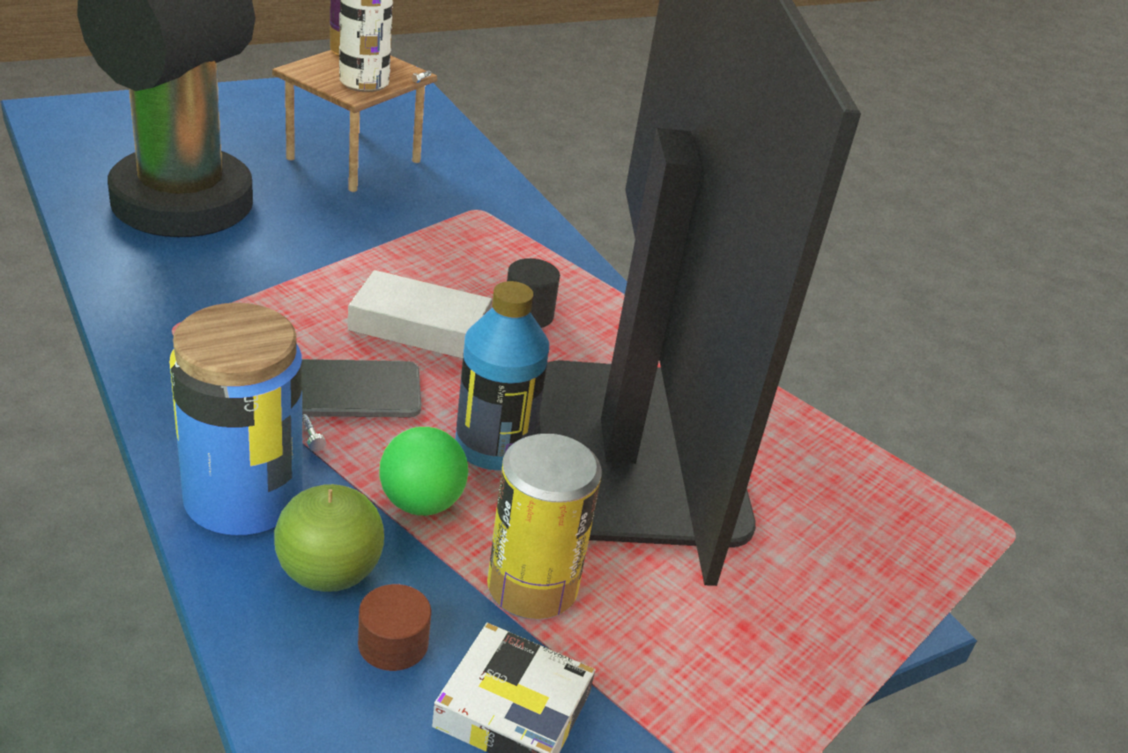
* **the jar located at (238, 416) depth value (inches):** 30.2
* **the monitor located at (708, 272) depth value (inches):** 29.4
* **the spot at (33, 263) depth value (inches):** 93.8
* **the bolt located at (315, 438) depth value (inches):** 35.8
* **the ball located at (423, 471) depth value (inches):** 32.9
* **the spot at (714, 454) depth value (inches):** 27.6
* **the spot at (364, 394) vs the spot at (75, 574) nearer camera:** spot at (364, 394)
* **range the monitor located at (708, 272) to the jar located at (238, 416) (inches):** 12.8
